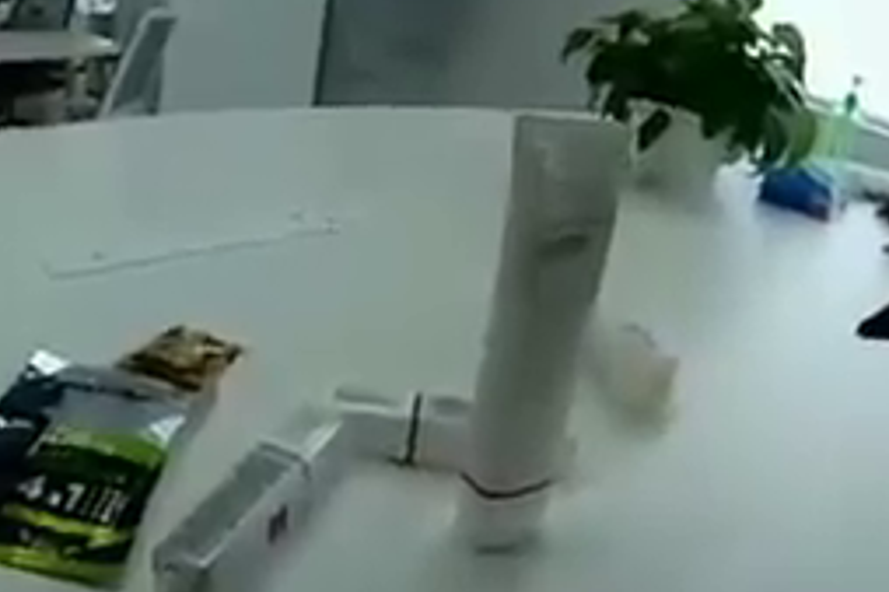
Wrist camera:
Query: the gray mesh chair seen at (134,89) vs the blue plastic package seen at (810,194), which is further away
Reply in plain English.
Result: That would be the gray mesh chair.
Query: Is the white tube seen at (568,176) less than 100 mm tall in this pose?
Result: No
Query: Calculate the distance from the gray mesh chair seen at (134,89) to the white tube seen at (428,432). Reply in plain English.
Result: That's roughly 1907 mm.
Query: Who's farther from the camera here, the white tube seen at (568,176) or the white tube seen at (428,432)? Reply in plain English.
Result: The white tube seen at (428,432), by depth.
